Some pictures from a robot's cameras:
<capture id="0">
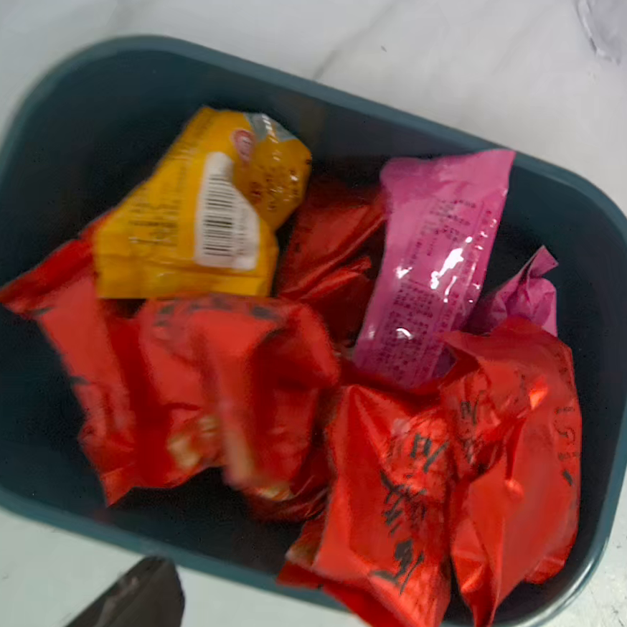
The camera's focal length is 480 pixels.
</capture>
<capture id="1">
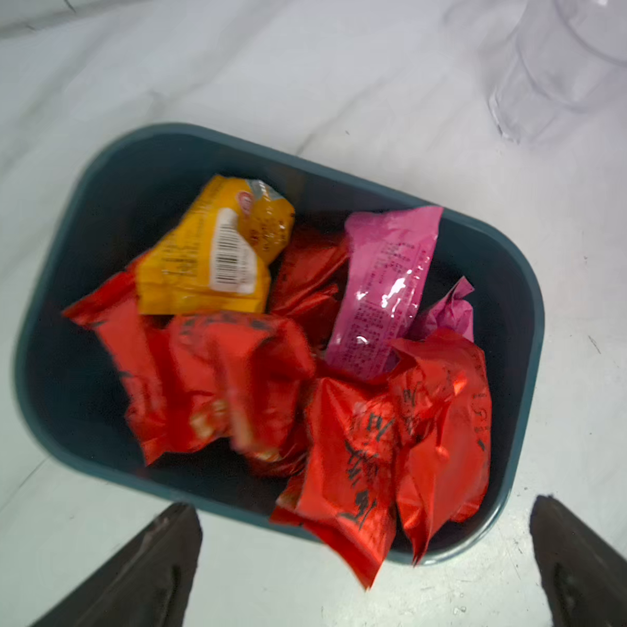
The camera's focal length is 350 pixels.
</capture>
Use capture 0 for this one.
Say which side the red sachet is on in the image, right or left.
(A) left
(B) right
B

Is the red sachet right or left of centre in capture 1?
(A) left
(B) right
B

